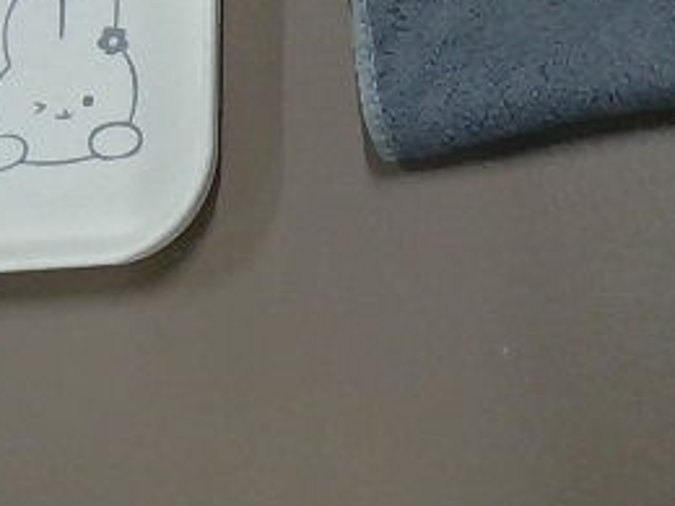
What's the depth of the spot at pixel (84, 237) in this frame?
~37.8cm.
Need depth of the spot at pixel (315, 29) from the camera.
~36.9cm.
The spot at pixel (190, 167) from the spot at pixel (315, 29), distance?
~5.7cm.
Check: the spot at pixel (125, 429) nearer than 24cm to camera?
No.
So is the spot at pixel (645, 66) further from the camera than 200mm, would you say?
Yes.
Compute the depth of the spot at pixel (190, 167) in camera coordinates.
~37.0cm.
